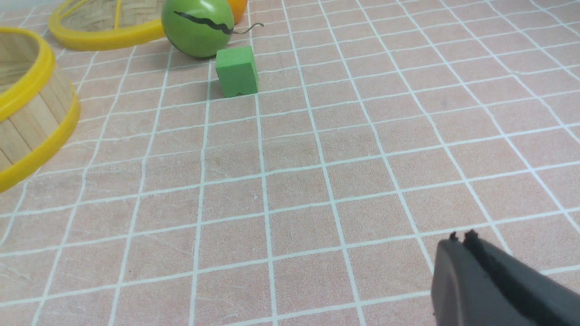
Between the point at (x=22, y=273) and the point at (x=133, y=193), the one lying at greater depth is the point at (x=133, y=193).
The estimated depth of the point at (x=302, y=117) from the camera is 371mm.
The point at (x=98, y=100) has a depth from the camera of 429mm.
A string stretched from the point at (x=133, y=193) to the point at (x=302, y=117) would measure 155mm.
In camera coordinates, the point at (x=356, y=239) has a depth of 270mm.
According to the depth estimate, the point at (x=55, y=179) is 342mm from the camera.
